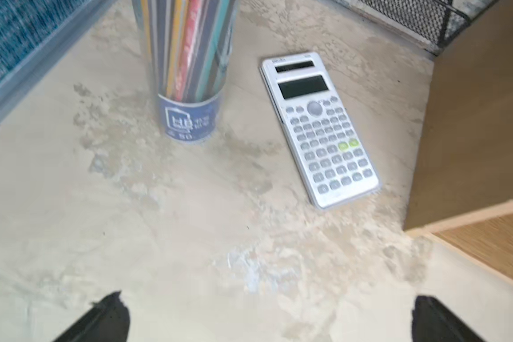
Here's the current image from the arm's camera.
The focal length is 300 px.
How far do I shift left or right to line up with the white calculator at (328, 152)? (Unit: centimetres) Roughly is fine. Say it as you would aloud.
=> six centimetres to the right
Distance the end effector must still advance to come level with the white calculator at (328, 152)? (Unit: centimetres) Roughly is fine. Say it as you would aloud.
=> twenty-one centimetres
